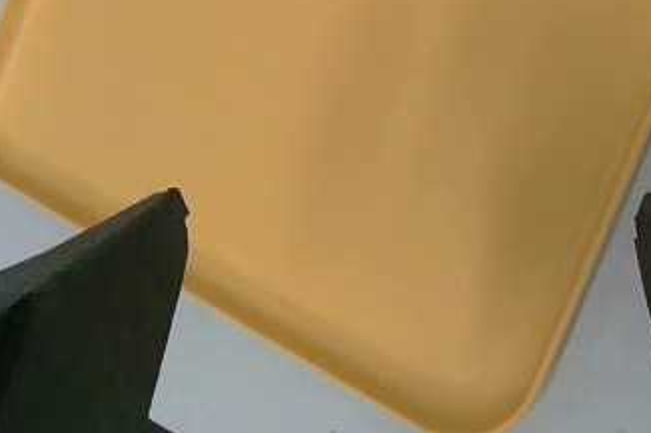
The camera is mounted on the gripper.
The straight-line distance between the gripper tips and the yellow tray @ (392, 34) is 18.4 cm.
